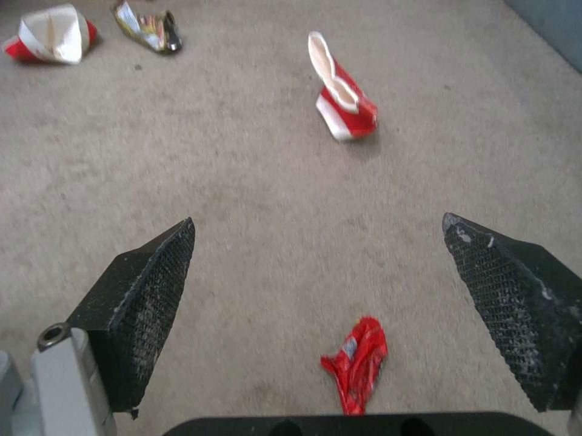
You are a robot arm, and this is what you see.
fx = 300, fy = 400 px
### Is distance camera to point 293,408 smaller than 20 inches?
yes

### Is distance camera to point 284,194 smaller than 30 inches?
yes

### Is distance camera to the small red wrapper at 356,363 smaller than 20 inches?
yes

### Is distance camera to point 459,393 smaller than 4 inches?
no

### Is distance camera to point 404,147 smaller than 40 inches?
yes

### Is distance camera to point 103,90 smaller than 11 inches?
no

